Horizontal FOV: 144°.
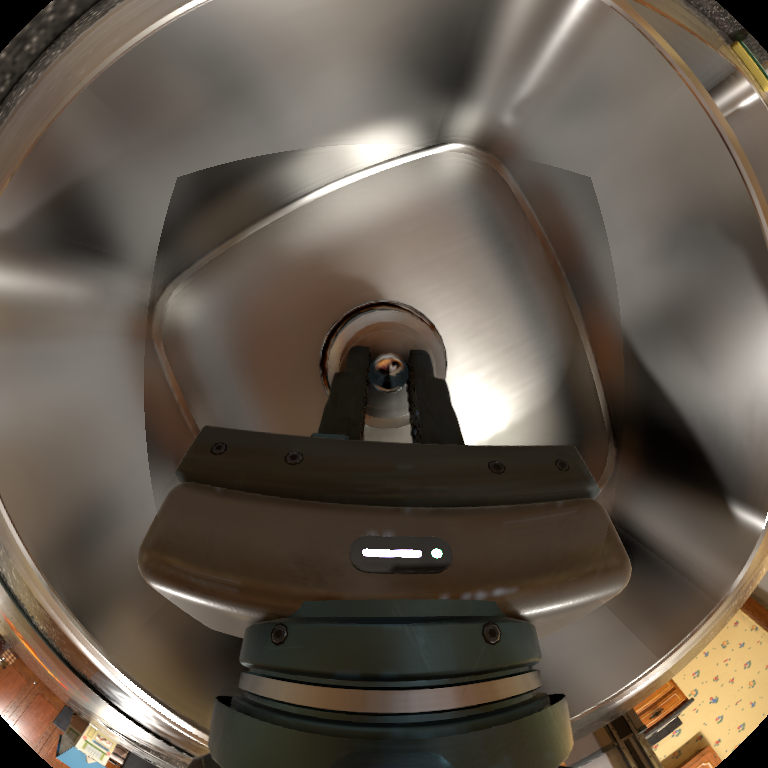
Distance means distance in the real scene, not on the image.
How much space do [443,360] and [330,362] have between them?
64 millimetres

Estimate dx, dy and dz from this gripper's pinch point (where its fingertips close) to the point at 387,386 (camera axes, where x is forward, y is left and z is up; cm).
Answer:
(-1.4, 0.1, -1.2)

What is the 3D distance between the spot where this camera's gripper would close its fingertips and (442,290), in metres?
0.083

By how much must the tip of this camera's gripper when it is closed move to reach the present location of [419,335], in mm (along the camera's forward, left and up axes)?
(3, -17, 16)

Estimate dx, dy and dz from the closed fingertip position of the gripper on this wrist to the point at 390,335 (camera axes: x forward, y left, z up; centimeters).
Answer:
(0.2, -0.1, 1.6)

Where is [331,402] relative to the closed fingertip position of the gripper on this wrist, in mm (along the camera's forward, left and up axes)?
(-51, 22, -18)

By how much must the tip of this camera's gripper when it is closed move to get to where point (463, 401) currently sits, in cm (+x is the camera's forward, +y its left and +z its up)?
(5.7, -5.6, -2.4)

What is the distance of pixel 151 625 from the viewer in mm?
94

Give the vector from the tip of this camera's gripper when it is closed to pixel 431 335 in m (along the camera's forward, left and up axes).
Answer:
(0.005, -0.024, 0.016)

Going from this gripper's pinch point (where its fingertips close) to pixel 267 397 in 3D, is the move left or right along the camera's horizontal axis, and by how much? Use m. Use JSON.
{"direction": "left", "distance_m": 0.089}

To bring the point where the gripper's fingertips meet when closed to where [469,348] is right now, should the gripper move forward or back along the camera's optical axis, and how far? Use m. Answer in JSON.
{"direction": "forward", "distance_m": 0.052}

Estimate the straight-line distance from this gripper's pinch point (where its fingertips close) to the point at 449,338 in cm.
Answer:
7.1

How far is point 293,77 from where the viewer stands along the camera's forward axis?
88mm

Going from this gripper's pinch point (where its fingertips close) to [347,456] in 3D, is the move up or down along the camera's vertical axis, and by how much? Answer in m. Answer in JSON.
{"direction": "down", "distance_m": 0.028}

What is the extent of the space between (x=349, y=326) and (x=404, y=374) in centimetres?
4.3

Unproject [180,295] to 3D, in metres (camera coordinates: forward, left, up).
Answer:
(0.204, 0.166, 0.072)

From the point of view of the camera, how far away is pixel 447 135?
0.181 meters

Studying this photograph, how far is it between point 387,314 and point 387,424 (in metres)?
0.062

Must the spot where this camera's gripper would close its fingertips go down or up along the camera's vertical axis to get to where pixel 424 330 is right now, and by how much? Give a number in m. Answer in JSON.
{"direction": "up", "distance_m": 0.019}

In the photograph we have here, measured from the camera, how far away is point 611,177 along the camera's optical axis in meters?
0.115
